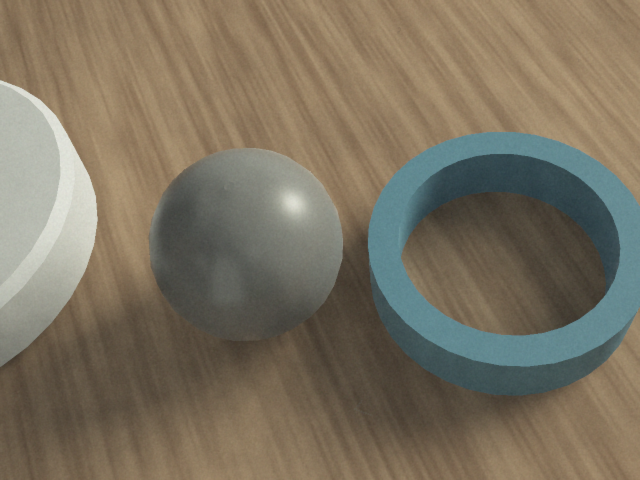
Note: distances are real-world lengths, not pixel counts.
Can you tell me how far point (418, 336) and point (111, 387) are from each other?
0.113 m

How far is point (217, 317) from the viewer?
25.7 centimetres

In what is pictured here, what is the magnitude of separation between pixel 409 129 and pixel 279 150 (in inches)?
2.22

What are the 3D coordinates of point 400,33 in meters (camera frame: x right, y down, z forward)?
(0.038, -0.097, 0.378)

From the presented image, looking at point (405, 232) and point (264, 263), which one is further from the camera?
point (405, 232)

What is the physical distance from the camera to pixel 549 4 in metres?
0.380

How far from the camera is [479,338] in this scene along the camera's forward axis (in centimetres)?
26.3

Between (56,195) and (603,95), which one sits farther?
(603,95)

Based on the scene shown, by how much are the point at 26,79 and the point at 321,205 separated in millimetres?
196

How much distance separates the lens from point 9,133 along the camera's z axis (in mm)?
317

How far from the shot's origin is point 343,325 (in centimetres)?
29.7

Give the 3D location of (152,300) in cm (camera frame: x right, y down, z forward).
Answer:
(-6.4, 2.3, 31.0)

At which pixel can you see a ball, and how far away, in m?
(245, 244), 0.247 m

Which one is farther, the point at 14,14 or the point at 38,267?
the point at 14,14

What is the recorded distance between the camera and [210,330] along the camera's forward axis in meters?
0.266

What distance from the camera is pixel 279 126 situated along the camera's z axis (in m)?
0.353

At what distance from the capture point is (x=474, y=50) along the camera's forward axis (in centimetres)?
36.8

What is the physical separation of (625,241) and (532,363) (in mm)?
58
